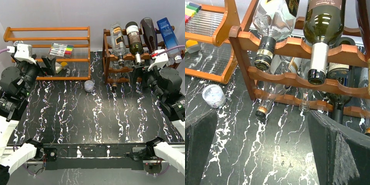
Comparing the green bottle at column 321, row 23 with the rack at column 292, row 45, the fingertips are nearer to the rack.
